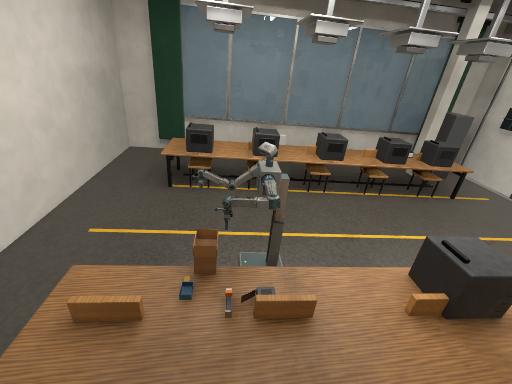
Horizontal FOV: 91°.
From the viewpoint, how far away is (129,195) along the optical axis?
464.8 cm

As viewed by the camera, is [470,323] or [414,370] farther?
[470,323]

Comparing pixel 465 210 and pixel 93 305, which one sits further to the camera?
pixel 465 210

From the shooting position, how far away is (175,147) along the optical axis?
5048 mm

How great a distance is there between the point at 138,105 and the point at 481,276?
734.7 cm

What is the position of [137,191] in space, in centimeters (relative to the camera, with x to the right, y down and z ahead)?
(-226.8, -1.0, 481.0)

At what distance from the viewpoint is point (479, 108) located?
7148 millimetres

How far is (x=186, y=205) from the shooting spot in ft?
14.817

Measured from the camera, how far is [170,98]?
21.198 ft

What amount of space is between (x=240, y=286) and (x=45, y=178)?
3708 mm

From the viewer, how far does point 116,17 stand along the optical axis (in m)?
5.752

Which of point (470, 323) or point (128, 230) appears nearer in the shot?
point (470, 323)

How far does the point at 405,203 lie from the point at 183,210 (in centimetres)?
460.3

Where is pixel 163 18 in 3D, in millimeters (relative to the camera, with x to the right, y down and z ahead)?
(-2094, -3928, 5690)

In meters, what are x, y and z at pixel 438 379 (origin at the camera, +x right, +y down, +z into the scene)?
(1.119, 1.149, 1.540)

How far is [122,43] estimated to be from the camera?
598.7cm

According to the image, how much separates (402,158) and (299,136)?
2.914 metres

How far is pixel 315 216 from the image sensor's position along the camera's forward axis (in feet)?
15.042

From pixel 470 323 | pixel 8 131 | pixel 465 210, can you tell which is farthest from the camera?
pixel 465 210

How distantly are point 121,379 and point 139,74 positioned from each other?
6.702 meters

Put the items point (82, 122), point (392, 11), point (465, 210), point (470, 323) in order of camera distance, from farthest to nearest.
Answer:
point (392, 11), point (465, 210), point (82, 122), point (470, 323)

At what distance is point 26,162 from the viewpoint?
3466 mm

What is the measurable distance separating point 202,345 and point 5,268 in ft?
9.431
